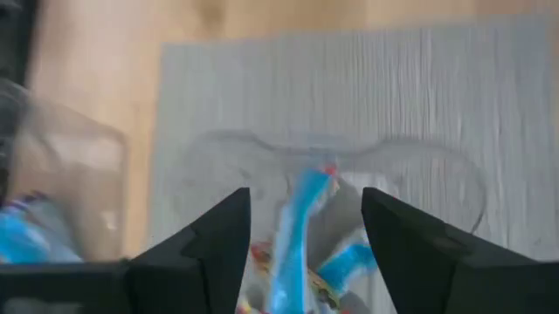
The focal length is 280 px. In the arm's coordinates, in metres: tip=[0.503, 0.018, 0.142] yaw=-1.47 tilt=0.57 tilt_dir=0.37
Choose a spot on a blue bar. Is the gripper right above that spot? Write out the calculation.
Blue bar: at (300, 228)
Spot straight below the gripper: (316, 206)
Gap right in the picture ≈ -0.012 m
Gap up in the picture ≈ -0.017 m
Picture right, in the arm's axes = (cos(yaw), sin(yaw)) = (cos(-1.47), sin(-1.47)) = (0.101, -0.995)
Picture up, in the arm's axes = (-sin(yaw), cos(yaw)) = (0.995, 0.101)
Move = gap right × picture right + gap up × picture up = -0.012 × (0.101, -0.995) + (-0.017) × (0.995, 0.101) = (-0.018, 0.010) m
Goal = tip + move = (0.503, 0.018) + (-0.018, 0.010) = (0.485, 0.028) m
Length of the move = √((-0.018)² + 0.010²) = 0.021 m
Lined up (within 0.02 m)? 0.021 ≥ 0.02, so no
